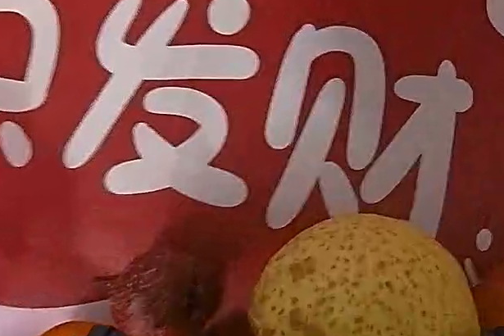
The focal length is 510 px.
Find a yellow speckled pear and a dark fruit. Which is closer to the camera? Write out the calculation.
Yellow speckled pear: pixel (360, 315), depth ≈ 11.1 cm
Dark fruit: pixel (165, 296), depth ≈ 14.1 cm
Depths: 11.1 < 14.1
Closer: yellow speckled pear
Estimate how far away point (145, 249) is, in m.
0.169
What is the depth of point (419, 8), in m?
0.181
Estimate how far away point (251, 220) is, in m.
0.173
